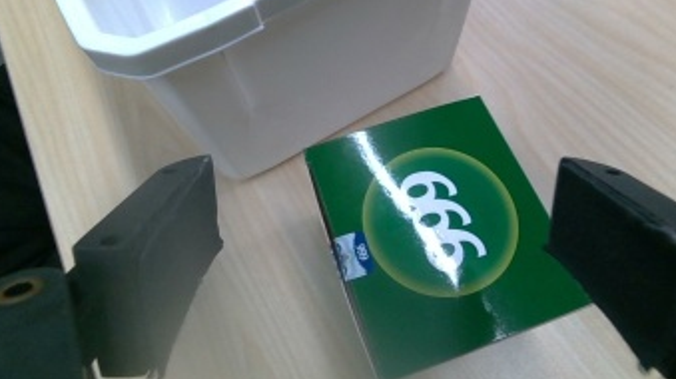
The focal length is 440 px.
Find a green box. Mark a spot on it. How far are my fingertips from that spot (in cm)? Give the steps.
Where the fingertips would meet: pixel (378, 176), depth: about 11.2 cm
Green box: pixel (437, 222), depth: about 15.1 cm
Forward = object depth - fingertip depth = 15.1 - 11.2 = 3.9 cm
Right of the fingertips: about 2.4 cm
Down from the fingertips: about 1.8 cm
Straight-line distance = sqrt(forward^2 + right^2 + down^2) = sqrt(3.9^2 + 2.4^2 + 1.8^2) = 4.9 cm
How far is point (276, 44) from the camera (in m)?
0.160
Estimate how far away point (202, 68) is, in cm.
15.0
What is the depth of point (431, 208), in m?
0.153
